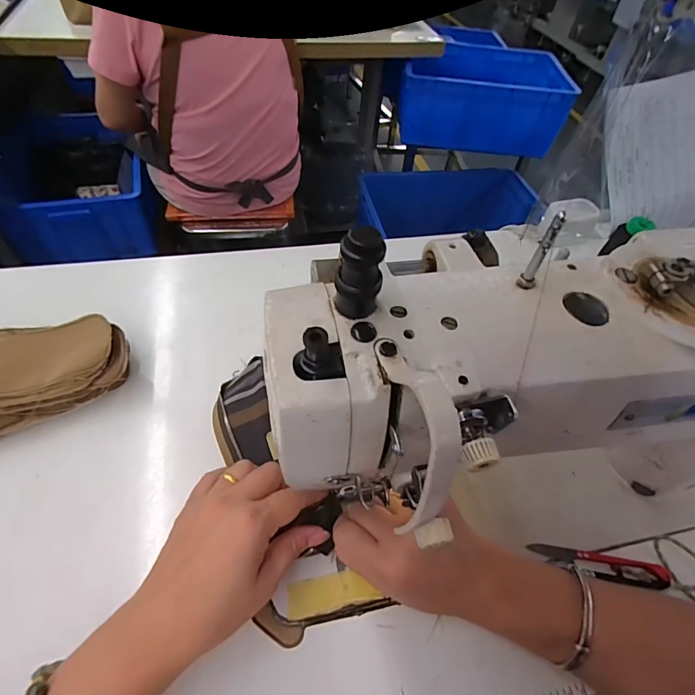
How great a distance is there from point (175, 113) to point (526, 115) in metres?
0.949

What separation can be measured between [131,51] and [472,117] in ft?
3.010

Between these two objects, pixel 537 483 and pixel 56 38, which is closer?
pixel 537 483

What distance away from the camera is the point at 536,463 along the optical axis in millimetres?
381

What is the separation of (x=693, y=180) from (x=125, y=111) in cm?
97.1

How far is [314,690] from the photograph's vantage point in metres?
0.273

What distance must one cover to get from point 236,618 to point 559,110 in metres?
1.377

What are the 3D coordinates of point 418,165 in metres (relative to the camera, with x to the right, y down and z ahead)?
(0.355, -0.916, 2.021)

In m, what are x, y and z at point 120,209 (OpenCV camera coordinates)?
(-0.585, -0.354, 1.035)

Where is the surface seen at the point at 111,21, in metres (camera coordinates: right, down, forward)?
(-0.389, -0.537, 0.663)

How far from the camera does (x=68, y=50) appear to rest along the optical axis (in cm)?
102.7

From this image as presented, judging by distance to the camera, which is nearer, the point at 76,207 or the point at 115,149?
the point at 76,207

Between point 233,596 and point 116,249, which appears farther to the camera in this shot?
point 116,249

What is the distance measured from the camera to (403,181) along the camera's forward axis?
136.6 cm

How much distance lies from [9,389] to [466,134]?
130.8 centimetres

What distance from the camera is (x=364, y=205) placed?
122.4 cm

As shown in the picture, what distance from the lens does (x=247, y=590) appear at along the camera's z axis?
25.1cm

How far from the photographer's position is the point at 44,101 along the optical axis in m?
1.247

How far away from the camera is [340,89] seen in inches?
90.55

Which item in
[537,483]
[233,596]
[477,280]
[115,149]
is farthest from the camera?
[115,149]

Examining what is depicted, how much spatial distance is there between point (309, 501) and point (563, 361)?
203 mm

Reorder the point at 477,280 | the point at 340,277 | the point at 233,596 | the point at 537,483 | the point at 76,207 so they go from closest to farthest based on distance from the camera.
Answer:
the point at 340,277 → the point at 477,280 → the point at 233,596 → the point at 537,483 → the point at 76,207

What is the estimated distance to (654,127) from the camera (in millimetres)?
478
